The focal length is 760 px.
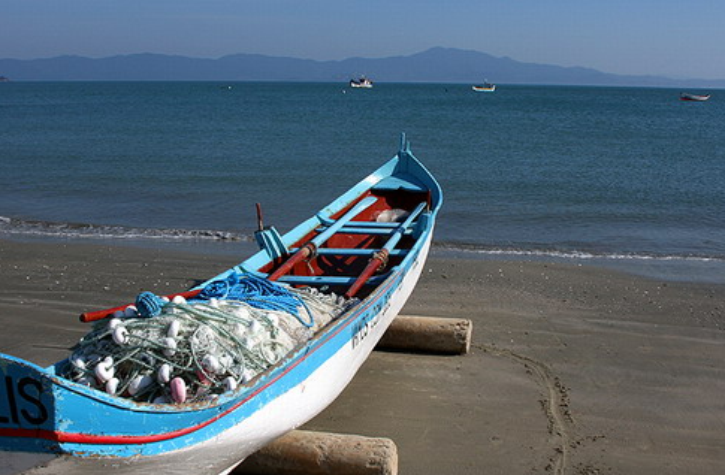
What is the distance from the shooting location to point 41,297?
369 inches

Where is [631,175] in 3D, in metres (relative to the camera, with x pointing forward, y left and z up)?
(22.87, -8.02, 1.85)

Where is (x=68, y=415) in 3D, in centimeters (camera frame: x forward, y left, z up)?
(323, 126, -76)

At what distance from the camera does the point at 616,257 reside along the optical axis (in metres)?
12.6

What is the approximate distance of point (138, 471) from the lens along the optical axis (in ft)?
12.0

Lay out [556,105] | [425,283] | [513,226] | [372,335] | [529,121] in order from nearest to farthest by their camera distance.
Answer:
1. [372,335]
2. [425,283]
3. [513,226]
4. [529,121]
5. [556,105]

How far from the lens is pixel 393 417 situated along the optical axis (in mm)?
6284

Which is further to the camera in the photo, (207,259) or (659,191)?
(659,191)

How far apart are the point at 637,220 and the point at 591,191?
359 centimetres

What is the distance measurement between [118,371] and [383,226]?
4.81 meters

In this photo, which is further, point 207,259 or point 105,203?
point 105,203

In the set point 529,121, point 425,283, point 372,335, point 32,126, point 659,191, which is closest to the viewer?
point 372,335

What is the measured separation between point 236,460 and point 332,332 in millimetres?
1098

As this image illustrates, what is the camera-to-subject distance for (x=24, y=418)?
3192mm

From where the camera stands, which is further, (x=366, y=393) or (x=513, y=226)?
(x=513, y=226)

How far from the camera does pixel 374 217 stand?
9.71 metres

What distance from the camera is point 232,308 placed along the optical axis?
5.04m

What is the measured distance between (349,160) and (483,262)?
14.8m

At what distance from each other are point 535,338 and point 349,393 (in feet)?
8.35

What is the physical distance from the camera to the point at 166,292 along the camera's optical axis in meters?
9.81

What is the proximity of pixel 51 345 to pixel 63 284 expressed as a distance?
246 cm

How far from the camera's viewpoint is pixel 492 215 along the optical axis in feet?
53.8

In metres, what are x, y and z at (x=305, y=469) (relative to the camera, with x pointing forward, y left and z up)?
(5.05, 0.38, -1.55)
